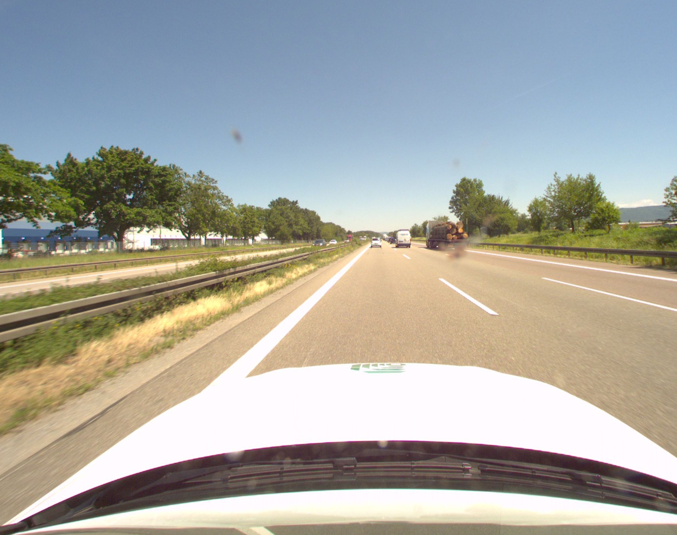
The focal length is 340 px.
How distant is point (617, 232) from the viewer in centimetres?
2509

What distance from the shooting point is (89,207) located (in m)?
51.7

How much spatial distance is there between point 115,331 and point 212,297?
2.68m

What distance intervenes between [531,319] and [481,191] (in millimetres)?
66970

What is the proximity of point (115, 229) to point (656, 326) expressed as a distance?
66260 millimetres

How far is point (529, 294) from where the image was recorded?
845cm

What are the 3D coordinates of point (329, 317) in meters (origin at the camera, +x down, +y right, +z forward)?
(0.92, -0.12, 6.72)

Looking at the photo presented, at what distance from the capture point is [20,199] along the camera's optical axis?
3885cm

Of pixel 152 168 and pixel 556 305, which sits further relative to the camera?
pixel 152 168

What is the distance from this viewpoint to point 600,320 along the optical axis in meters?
5.66

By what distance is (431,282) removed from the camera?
11.2 m

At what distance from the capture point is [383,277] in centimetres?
1299

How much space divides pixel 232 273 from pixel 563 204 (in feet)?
117

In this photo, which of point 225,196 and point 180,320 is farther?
point 225,196

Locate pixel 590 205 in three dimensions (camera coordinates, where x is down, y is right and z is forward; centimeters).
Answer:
(-608, 2541, 3108)

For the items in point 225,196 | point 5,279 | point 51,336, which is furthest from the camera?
point 225,196

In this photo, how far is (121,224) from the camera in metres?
53.0

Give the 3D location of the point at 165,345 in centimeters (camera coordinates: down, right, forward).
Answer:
(107, -244, 531)

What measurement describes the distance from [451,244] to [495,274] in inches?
881

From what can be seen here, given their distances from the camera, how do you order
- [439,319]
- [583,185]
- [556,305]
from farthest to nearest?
1. [583,185]
2. [556,305]
3. [439,319]

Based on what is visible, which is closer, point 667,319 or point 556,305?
point 667,319

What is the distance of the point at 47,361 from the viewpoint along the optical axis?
4451 mm

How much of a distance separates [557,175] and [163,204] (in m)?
58.3
